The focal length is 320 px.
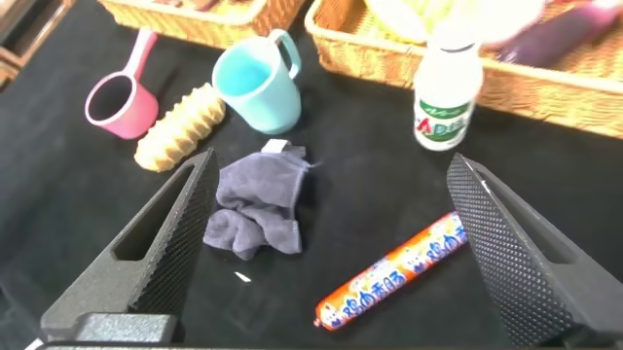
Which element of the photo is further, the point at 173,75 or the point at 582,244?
the point at 173,75

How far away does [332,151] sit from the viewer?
1.211ft

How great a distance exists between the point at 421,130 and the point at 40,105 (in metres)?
0.70

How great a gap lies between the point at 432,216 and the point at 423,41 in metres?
0.19

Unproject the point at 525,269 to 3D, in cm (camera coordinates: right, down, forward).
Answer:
(5.7, 2.4, 8.2)

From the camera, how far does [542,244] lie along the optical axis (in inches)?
3.51

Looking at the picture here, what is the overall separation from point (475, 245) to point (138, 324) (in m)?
0.10

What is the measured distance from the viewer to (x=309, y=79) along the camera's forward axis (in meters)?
0.42

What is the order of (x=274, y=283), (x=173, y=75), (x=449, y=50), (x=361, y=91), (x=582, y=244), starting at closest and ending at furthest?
(x=449, y=50) < (x=582, y=244) < (x=274, y=283) < (x=361, y=91) < (x=173, y=75)

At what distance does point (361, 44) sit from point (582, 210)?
0.835 ft

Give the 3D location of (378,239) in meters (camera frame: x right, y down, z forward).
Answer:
(0.070, 0.062, 0.318)

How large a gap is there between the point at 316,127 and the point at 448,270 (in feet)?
0.70

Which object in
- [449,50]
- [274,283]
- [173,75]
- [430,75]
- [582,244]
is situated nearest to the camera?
[449,50]

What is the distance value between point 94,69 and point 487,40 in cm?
64.6

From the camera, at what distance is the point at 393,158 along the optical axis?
34.3cm

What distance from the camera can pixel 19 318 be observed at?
432 mm

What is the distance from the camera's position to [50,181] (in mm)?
512

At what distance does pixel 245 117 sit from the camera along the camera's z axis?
35.9 centimetres

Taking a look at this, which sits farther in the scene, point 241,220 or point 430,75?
point 241,220

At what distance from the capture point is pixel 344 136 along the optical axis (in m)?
0.37

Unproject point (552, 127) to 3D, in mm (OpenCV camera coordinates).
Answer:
(236, -49, 304)

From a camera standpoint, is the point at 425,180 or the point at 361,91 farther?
the point at 361,91

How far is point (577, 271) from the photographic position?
7.8 cm
